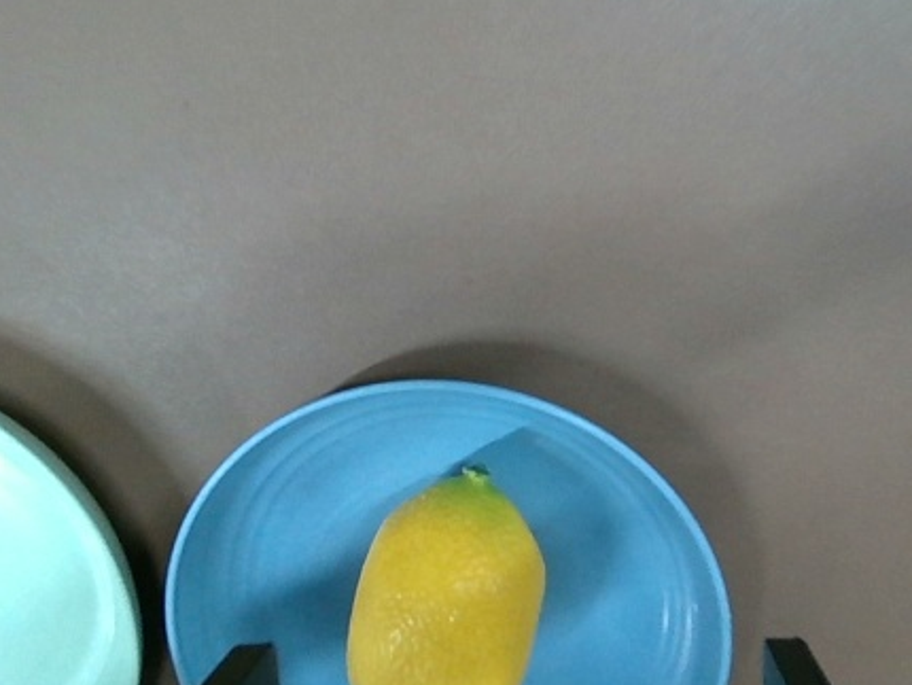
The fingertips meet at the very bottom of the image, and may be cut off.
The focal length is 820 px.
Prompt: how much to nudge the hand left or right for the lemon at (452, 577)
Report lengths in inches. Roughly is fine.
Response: 1 inch left

